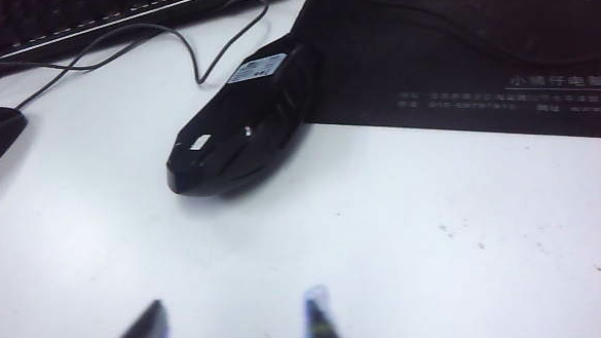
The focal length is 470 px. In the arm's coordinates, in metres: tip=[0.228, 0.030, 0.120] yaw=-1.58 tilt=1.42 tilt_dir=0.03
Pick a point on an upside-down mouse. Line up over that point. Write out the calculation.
Upside-down mouse: at (242, 127)
Spot straight below the gripper: below the image
Gap right in the image ≈ -0.026 m
Gap up in the image ≈ 0.127 m
Image right, in the arm's axes = (cos(yaw), sin(yaw)) = (cos(-1.58), sin(-1.58)) = (-0.009, -1.000)
Image up, in the arm's axes = (-sin(yaw), cos(yaw)) = (1.000, -0.009)
Move = gap right · image right + gap up · image up = -0.026 · (-0.009, -1.000) + 0.127 · (1.000, -0.009) = (0.127, 0.025) m
Target = tip + move = (0.228, 0.030) + (0.127, 0.025) = (0.355, 0.055) m
Distance to move = √(0.127² + 0.025²) = 0.129 m
Lined up before the move (within 0.02 m)? 0.129 ≥ 0.02, so no
